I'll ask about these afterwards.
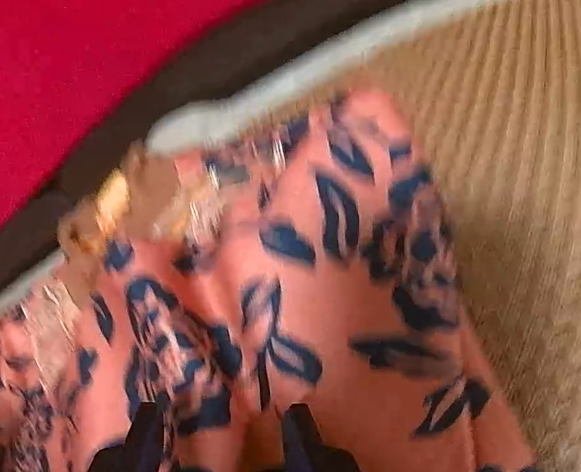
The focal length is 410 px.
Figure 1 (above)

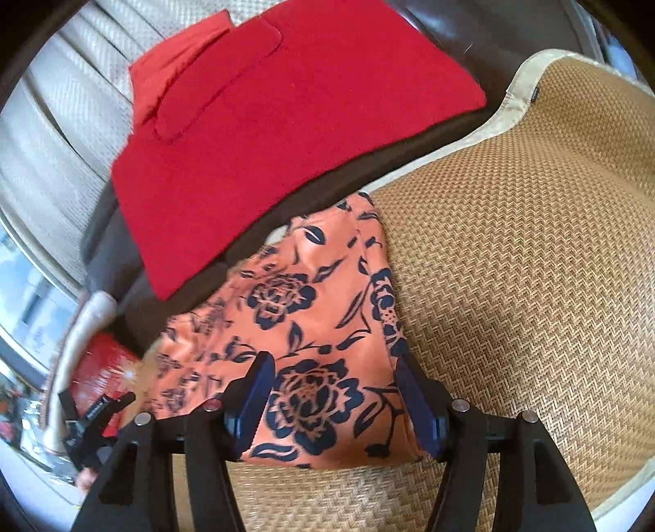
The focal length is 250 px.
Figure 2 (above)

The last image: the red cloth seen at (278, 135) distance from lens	40.3 centimeters
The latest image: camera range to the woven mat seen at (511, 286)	13.0 centimeters
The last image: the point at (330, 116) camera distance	37.5 centimeters
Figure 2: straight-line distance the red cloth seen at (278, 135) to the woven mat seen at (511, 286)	45.2 centimeters
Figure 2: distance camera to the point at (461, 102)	31.8 centimeters
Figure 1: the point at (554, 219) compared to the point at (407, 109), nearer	The point at (554, 219)
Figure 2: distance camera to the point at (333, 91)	36.0 centimeters
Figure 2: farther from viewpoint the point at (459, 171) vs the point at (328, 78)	The point at (328, 78)
